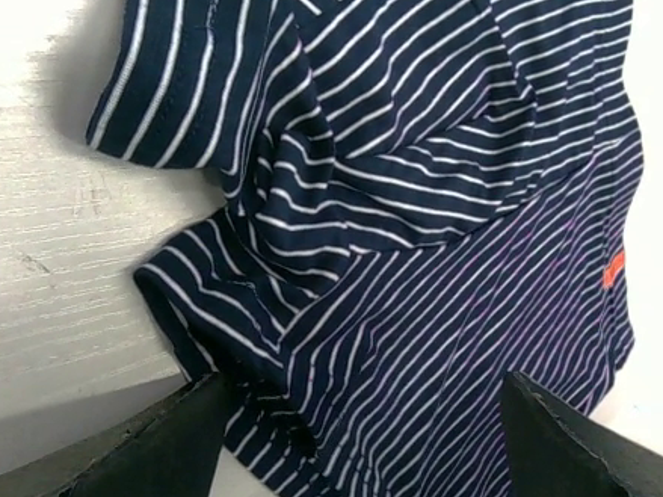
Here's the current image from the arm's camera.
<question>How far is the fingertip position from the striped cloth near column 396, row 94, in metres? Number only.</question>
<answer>0.081</answer>
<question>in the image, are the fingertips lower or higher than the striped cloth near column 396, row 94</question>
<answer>lower</answer>
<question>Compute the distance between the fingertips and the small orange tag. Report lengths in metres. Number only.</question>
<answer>0.218</answer>
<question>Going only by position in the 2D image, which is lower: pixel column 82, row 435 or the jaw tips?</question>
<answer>pixel column 82, row 435</answer>
